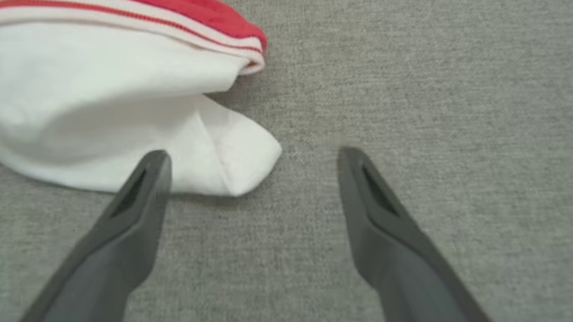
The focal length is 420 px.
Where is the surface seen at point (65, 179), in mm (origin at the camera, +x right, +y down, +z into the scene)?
(-64, 6, 116)

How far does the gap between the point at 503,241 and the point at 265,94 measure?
78mm

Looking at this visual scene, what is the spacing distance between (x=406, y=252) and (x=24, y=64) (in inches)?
3.99

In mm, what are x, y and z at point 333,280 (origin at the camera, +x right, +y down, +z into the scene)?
(11, 30, 110)

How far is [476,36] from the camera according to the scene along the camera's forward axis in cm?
14.9

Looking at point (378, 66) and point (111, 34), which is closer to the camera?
point (111, 34)

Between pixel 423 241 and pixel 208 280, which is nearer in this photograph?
pixel 423 241

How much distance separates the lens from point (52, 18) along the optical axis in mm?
104

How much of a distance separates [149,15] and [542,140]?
119mm

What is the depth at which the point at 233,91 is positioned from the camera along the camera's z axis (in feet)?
0.444

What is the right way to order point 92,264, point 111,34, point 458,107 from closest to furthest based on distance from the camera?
point 92,264 < point 111,34 < point 458,107

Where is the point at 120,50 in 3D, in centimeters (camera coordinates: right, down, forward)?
(-4.3, -2.9, 10.4)

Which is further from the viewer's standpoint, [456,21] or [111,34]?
[456,21]

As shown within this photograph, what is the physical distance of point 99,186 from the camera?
0.117m

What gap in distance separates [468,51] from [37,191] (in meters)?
0.146

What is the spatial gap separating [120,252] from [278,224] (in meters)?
0.049

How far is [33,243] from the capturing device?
112 millimetres

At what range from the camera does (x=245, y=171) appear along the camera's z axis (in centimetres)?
11.6

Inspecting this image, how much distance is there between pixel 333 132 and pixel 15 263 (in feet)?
0.322

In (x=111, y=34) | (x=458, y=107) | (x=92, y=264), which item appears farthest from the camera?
(x=458, y=107)

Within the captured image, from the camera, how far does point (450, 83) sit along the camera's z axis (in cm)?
13.9

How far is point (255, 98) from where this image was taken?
134 mm

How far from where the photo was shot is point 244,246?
0.113 metres
